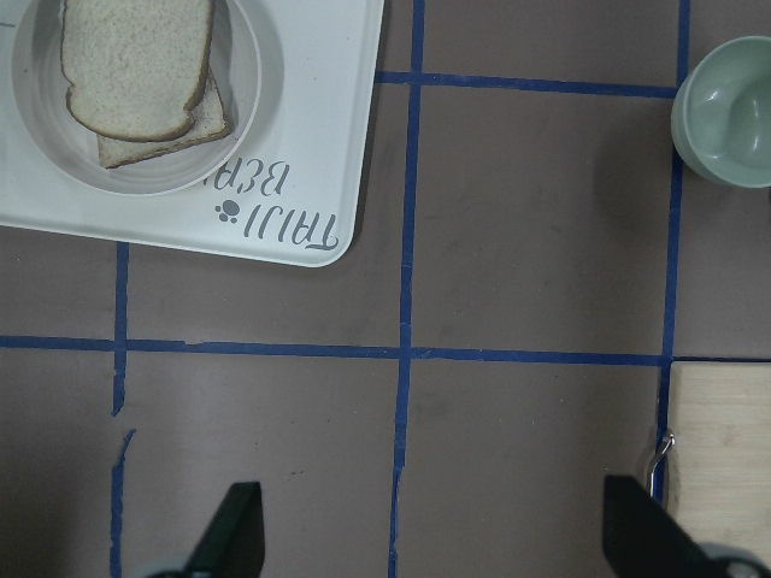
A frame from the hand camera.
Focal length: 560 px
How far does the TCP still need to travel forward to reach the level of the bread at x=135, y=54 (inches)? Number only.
11.3
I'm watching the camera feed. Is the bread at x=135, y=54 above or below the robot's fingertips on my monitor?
above
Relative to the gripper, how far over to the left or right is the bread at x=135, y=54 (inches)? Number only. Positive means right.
-8.0
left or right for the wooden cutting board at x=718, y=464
right
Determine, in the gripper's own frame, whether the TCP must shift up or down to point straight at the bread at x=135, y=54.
up
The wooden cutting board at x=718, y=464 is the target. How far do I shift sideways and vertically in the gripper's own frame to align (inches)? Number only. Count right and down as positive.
[10.8, 5.1]
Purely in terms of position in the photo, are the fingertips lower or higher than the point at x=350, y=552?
higher
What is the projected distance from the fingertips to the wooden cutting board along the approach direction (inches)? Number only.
12.4
